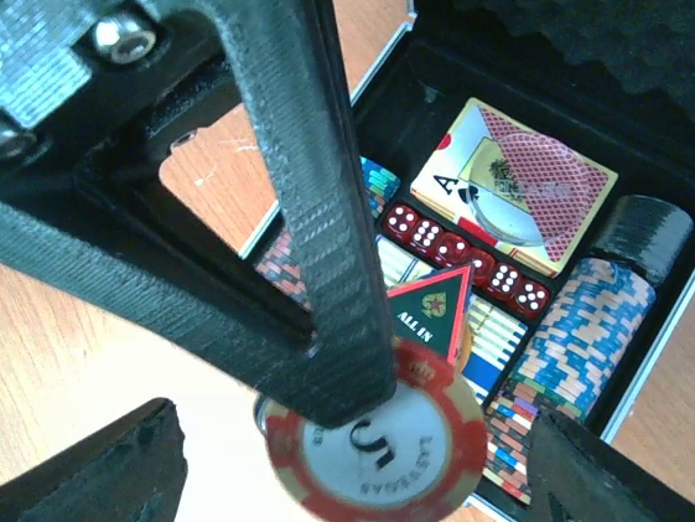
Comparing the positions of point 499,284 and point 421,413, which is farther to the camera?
point 499,284

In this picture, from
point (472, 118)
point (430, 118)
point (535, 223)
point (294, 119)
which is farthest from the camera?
point (430, 118)

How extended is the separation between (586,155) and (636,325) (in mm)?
94

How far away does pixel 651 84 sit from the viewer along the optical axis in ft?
0.78

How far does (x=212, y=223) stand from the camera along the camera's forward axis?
306 mm

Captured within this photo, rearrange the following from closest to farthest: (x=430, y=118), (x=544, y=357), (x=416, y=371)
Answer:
(x=416, y=371) → (x=544, y=357) → (x=430, y=118)

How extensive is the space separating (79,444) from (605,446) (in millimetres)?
78

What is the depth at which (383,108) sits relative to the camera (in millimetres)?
290

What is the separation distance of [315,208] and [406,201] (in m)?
0.21

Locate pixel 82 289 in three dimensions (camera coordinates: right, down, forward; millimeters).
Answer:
(-38, 4, 69)

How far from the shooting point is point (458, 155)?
0.27 m

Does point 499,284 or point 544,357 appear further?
point 499,284

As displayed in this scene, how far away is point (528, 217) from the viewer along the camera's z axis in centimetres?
24.9

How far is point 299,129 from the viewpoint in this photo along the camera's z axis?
6.1cm

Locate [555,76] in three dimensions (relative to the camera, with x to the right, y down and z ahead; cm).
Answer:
(11.1, -9.9, 25.6)

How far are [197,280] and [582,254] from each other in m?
0.23

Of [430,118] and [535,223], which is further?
[430,118]

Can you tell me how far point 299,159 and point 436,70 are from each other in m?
0.25

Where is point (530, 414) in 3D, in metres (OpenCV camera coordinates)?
(0.084, 0.070, 0.219)

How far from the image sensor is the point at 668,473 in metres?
0.25

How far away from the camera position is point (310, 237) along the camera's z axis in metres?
0.07

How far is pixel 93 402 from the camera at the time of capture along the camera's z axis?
0.952 ft

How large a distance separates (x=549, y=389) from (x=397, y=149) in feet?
0.51
